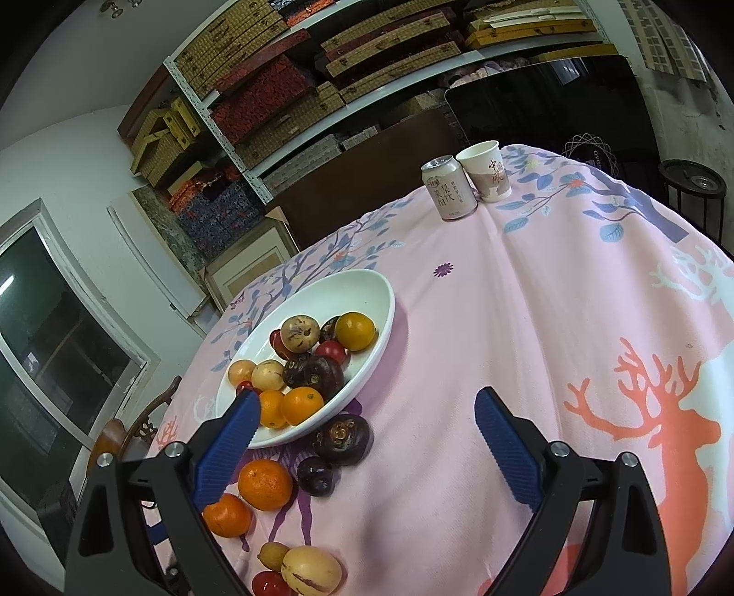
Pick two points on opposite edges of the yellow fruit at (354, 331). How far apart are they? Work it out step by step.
Actual span ≈ 3.6 cm
Opposite edges: (344, 347), (365, 315)
Span in pixels = √((365 - 344)² + (347 - 315)²) = 38 px
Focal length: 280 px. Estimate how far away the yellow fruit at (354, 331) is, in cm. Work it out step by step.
Depth = focal length · actual span / span in pixels = 280 · 3.6 / 38 = 26.5 cm
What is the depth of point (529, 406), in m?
0.15
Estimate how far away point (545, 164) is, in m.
0.36
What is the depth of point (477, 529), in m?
0.12
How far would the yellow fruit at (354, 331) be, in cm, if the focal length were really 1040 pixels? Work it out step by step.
Depth = focal length · actual span / span in pixels = 1040 · 3.6 / 38 = 98.5 cm
